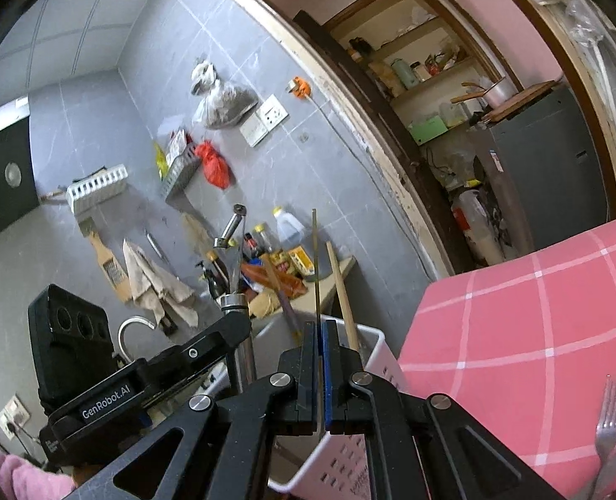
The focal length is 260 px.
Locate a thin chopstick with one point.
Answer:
(316, 265)

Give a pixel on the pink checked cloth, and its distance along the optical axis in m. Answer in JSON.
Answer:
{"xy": [521, 315], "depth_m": 0.201}

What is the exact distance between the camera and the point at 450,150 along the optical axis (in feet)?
5.00

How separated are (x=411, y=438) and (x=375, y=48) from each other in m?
2.09

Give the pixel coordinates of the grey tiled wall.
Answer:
[103, 107]

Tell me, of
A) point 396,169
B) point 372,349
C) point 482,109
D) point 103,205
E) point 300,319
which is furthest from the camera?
point 482,109

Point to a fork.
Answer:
[608, 415]

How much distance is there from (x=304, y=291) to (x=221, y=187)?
452 millimetres

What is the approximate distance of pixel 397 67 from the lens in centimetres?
141.8

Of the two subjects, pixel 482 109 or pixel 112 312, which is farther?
pixel 482 109

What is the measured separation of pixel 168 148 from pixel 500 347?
111.3cm

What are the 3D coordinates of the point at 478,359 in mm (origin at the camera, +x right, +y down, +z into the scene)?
(178, 112, 207)

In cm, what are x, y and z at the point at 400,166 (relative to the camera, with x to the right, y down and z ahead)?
(25.3, -23.2, 65.3)

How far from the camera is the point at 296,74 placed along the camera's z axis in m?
0.60

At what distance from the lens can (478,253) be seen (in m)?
1.35

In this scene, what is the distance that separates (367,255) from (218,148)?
2.069 ft

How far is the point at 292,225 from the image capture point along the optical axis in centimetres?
75.6

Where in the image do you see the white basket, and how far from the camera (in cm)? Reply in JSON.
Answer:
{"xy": [366, 349], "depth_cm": 15.5}

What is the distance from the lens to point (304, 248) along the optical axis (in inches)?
29.19

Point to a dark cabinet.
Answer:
[554,165]

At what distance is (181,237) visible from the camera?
0.97 m

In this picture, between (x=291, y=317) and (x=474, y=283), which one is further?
(x=474, y=283)

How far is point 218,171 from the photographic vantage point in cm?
80.7
